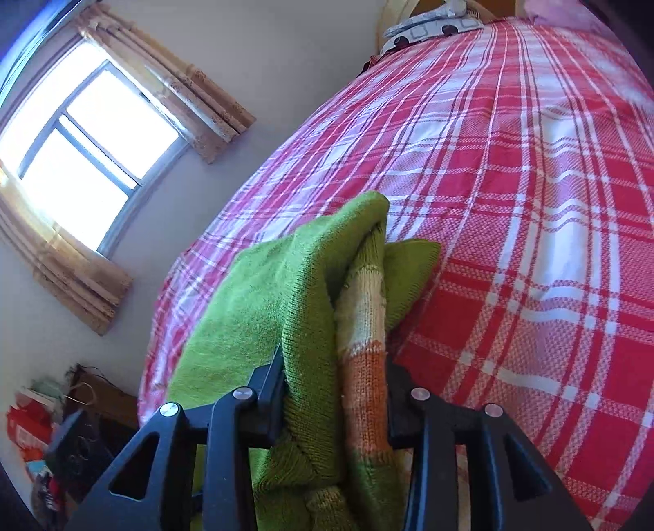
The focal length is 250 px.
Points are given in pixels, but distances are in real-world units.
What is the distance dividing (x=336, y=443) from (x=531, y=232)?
157 millimetres

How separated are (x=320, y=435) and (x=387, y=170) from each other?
0.250 metres

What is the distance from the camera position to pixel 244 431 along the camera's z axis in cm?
6.3

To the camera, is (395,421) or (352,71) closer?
(395,421)

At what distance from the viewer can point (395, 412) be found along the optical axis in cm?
6.9

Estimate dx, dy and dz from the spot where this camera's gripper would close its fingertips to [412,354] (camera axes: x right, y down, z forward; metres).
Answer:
(0.045, 0.004, 0.001)

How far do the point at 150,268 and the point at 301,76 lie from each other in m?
1.655

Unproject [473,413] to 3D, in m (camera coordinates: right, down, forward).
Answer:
(0.048, 0.044, 0.065)

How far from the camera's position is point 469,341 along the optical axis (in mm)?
114

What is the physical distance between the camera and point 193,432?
6.1 cm

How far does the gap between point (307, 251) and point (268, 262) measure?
96mm

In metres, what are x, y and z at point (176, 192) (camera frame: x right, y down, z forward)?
(-0.877, -0.508, 1.173)

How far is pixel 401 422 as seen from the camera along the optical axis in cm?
6.6

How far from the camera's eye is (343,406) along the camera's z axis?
0.262 ft

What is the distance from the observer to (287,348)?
0.285 ft

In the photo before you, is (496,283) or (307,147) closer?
(496,283)

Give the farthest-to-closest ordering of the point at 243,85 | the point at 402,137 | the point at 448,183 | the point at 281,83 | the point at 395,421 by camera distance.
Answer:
the point at 281,83 > the point at 243,85 > the point at 402,137 > the point at 448,183 > the point at 395,421

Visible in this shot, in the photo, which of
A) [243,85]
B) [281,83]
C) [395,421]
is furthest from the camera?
[281,83]

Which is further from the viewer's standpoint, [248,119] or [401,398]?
[248,119]

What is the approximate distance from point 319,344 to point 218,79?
5.703ft

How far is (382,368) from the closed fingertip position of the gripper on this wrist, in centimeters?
5.0

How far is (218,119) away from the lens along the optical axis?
3.524 ft

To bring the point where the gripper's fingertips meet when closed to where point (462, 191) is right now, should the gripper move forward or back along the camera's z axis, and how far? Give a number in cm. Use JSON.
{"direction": "forward", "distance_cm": 3.8}

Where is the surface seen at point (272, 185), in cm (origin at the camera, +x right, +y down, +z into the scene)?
(-11.5, -19.0, 46.4)

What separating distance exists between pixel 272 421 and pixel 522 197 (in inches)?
7.64

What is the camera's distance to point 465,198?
0.163 meters

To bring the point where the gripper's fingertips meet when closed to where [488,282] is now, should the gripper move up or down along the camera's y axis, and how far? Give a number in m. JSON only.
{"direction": "up", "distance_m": 0.035}
